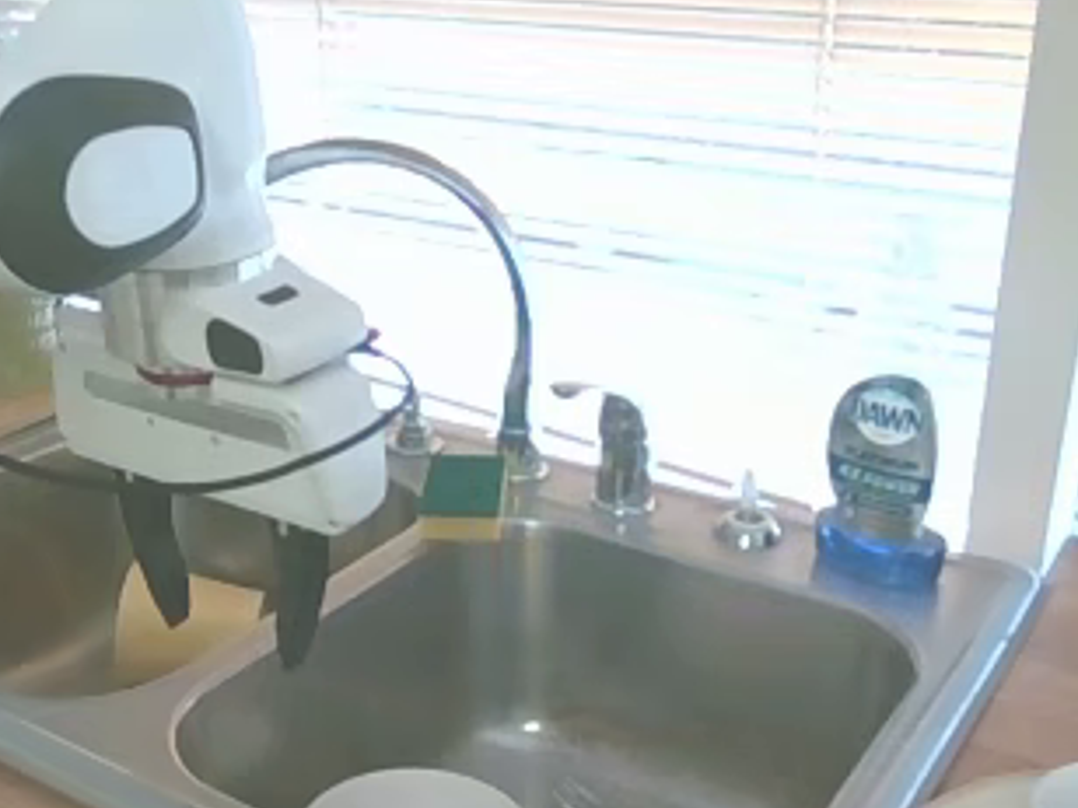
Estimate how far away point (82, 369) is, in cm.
71.0
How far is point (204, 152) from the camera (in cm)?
57.6
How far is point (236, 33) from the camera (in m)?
0.597
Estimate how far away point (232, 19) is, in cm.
59.4
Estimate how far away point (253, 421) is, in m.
0.651
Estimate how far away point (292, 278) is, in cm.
65.5
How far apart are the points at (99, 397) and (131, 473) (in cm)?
4.6
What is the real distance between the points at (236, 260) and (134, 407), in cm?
11.5
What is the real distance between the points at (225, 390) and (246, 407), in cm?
1.6
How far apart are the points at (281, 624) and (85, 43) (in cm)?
29.8
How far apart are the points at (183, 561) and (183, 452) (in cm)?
9.5
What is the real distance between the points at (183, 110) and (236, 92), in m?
0.045
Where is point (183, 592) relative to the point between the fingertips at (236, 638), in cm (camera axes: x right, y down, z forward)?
-3.2, -2.4, 1.5
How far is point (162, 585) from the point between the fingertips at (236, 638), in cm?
5.0
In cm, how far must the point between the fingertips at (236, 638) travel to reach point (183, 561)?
5.3
